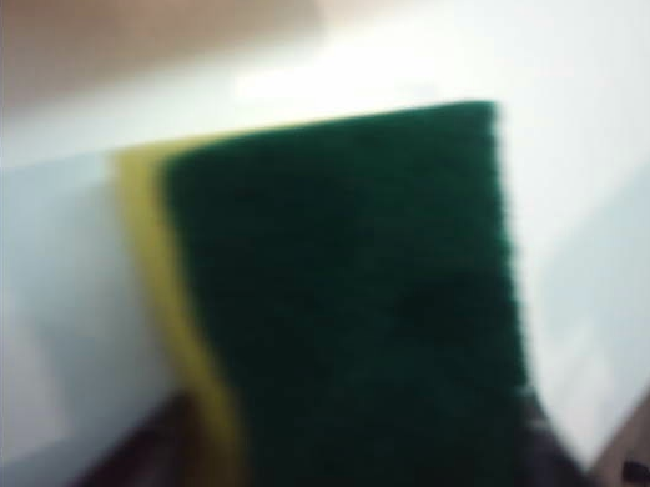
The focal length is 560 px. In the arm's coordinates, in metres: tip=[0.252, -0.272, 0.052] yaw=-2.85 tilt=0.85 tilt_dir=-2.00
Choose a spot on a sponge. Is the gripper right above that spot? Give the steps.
Sponge: at (344, 287)
Where the gripper would land: (334, 408)
Error right in the image ≈ 0.000 m
Error up in the image ≈ 0.021 m
Image right, in the arm's axes = (cos(yaw), sin(yaw)) = (cos(-2.85), sin(-2.85)) = (-0.958, -0.287)
Image up, in the arm's axes = (-sin(yaw), cos(yaw)) = (0.287, -0.958)
Move = error right × image right + error up × image up = 0.000 × (-0.958, -0.287) + 0.021 × (0.287, -0.958) = (0.006, -0.020) m
New position = tip + move = (0.252, -0.272) + (0.006, -0.020) = (0.258, -0.292) m
Distance to move = √(0.006² + (-0.020)²) = 0.021 m
Lined up (within 0.02 m)? 0.021 ≥ 0.02, so no
